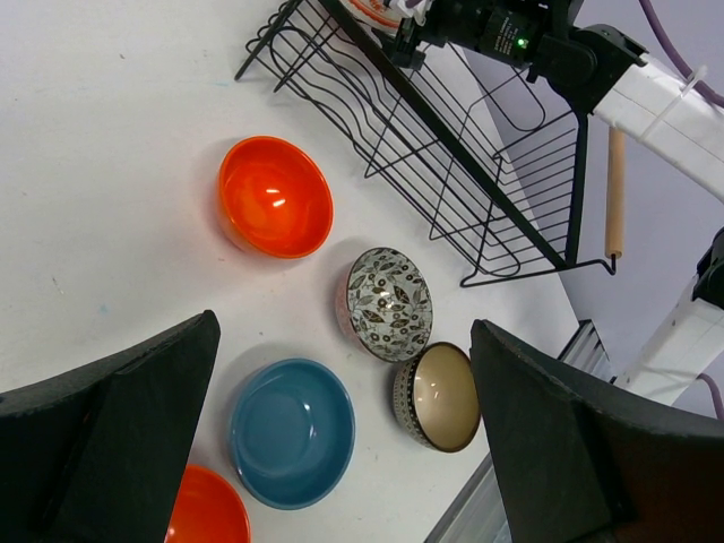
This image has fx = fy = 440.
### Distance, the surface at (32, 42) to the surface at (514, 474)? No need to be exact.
43 cm

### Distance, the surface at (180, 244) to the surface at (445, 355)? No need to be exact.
30 cm

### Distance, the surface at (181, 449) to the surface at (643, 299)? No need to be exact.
87 cm

